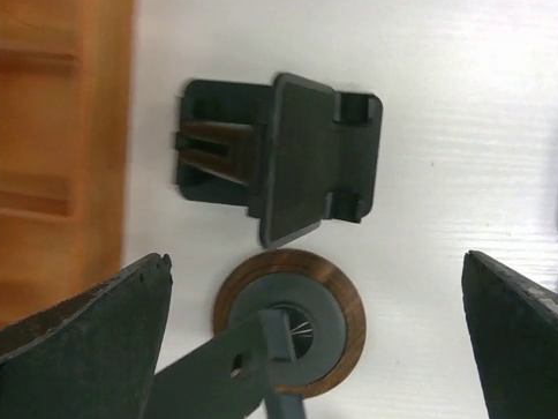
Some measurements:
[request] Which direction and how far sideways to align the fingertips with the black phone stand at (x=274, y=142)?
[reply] 1.5 cm to the left.
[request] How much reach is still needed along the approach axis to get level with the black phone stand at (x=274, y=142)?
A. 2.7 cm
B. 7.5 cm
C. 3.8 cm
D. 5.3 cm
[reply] D. 5.3 cm
